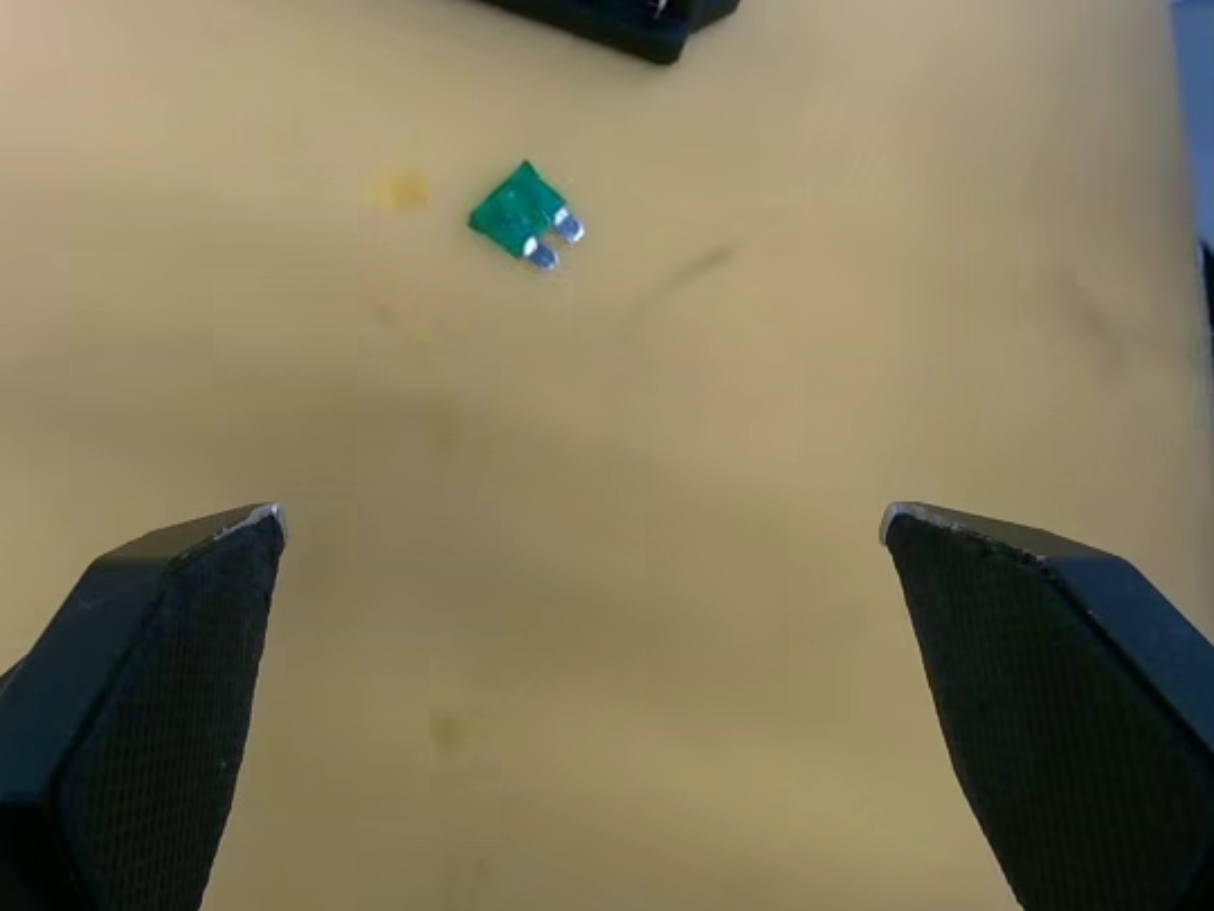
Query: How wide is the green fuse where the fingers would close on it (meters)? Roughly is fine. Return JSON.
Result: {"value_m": 0.02}
